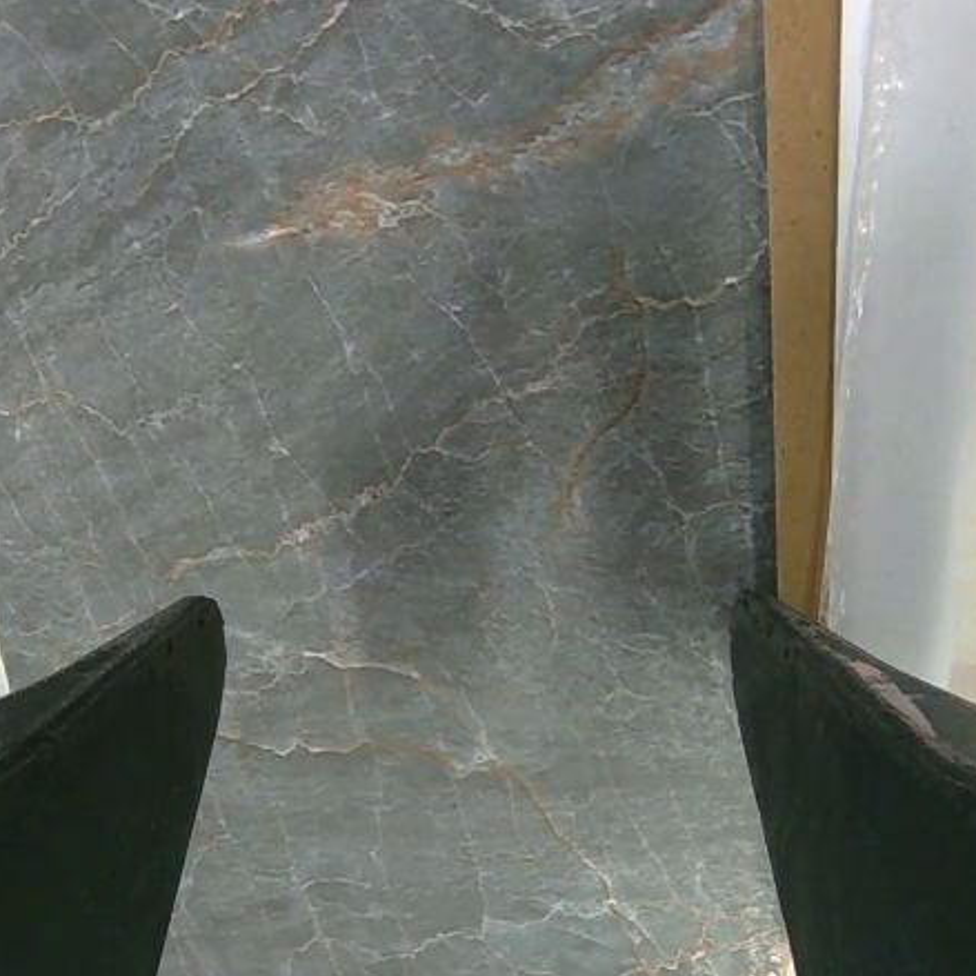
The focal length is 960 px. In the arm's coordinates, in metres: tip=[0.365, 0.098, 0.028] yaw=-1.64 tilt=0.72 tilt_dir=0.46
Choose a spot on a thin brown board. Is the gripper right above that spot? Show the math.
Thin brown board: pixel (801, 256)
Where the gripper would land: (517, 580)
Gap right in the image ≈ 0.042 m
Gap up in the image ≈ 0.055 m
Image right, in the arm's axes = (cos(yaw), sin(yaw)) = (cos(-1.64), sin(-1.64)) = (-0.069, -0.998)
Image up, in the arm's axes = (-sin(yaw), cos(yaw)) = (0.998, -0.069)
Move = gap right × image right + gap up × image up = 0.042 × (-0.069, -0.998) + 0.055 × (0.998, -0.069) = (0.052, -0.046) m
New position = tip + move = (0.365, 0.098) + (0.052, -0.046) = (0.417, 0.052) m
Length of the move = √(0.052² + (-0.046)²) = 0.069 m
Lined up (within 0.02 m)? 0.069 ≥ 0.02, so no
